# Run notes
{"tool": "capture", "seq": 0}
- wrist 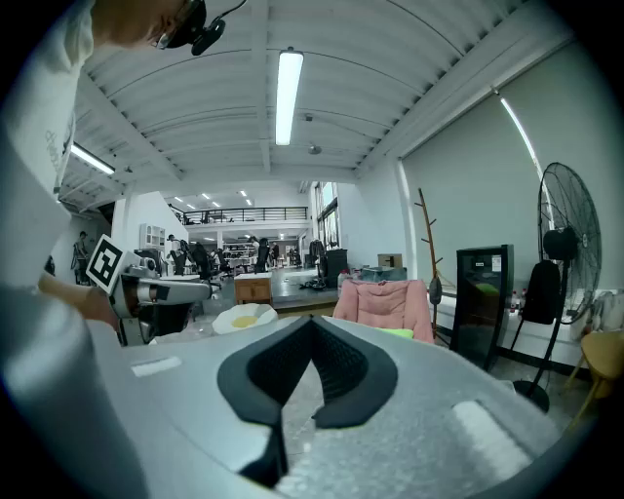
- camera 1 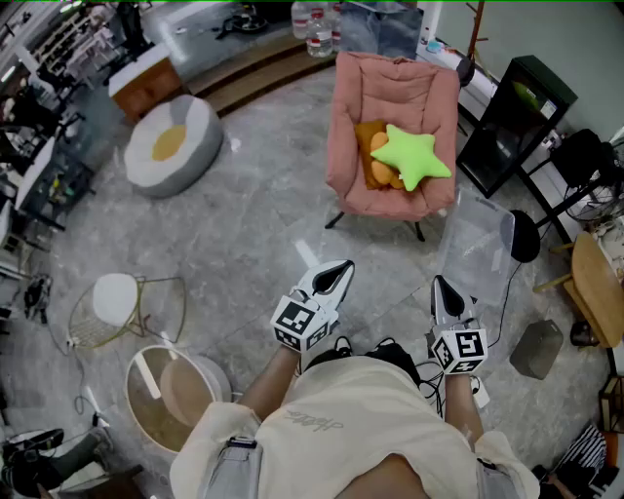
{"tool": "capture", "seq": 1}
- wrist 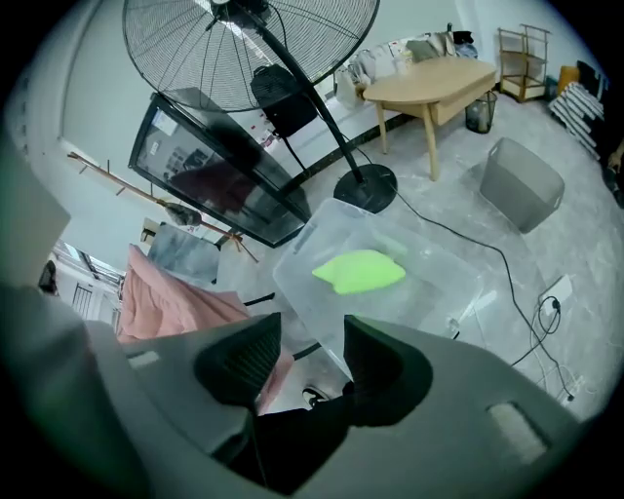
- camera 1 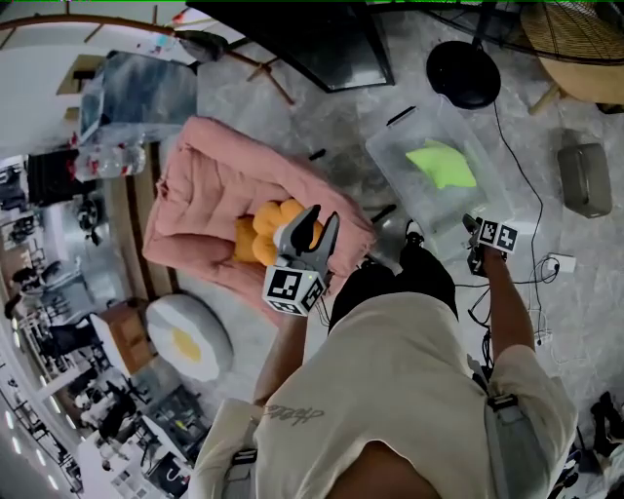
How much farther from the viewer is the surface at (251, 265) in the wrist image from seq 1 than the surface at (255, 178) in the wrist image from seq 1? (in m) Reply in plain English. About 0.61 meters further away.
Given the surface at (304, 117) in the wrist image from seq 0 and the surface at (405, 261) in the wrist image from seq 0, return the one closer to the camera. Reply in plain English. The nearer one is the surface at (304, 117) in the wrist image from seq 0.
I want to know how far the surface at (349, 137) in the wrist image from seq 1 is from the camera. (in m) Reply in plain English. Maybe 0.95 meters.
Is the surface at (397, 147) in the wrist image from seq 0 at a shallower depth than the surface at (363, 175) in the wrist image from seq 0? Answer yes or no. Yes.
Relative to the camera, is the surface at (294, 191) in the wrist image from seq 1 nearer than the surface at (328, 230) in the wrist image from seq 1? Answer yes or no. No.
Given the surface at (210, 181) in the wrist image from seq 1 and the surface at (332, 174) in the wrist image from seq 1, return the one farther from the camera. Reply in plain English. The surface at (332, 174) in the wrist image from seq 1, I'd say.
